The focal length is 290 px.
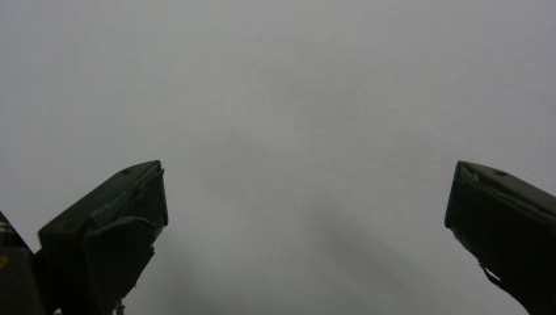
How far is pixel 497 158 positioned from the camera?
6.26 inches

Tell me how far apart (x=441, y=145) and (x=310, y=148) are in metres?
0.076

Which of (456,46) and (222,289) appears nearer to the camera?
(222,289)

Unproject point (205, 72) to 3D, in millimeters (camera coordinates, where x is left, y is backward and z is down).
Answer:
(50, -199, -59)

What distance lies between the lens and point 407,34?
0.639 feet

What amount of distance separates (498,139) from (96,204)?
0.643 feet

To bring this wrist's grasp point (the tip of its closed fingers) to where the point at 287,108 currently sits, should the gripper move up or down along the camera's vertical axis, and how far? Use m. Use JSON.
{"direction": "up", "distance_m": 0.038}

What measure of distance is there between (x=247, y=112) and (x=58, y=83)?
14.5 centimetres

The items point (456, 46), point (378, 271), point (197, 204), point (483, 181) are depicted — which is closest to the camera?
point (483, 181)

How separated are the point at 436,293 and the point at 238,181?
118 millimetres

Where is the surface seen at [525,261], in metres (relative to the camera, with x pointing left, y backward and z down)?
(-0.057, -0.065, 0.024)

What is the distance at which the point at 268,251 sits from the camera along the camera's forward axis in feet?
0.502

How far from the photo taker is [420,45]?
0.191 m

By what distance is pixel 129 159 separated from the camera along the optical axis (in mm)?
180

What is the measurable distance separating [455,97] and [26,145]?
0.280 meters

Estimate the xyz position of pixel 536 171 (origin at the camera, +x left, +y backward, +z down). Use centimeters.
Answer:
(-14.1, -15.4, 0.8)

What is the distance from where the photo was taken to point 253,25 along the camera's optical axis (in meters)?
0.211

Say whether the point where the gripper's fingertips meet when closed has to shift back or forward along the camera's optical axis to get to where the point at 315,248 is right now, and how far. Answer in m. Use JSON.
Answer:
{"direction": "forward", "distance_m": 0.039}

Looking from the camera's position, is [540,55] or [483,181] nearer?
[483,181]

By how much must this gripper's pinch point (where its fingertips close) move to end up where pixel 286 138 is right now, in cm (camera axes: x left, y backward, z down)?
(0.3, -6.3, -1.8)

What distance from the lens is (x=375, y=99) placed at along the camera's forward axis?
0.179m

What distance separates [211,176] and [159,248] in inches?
1.94

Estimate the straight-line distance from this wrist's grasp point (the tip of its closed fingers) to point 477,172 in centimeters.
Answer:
5.8

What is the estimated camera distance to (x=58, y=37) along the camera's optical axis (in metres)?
0.225

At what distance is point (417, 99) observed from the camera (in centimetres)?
17.6

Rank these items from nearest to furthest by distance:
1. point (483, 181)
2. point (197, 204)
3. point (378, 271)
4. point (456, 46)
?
point (483, 181) < point (378, 271) < point (197, 204) < point (456, 46)

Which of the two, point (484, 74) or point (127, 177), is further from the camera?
point (484, 74)
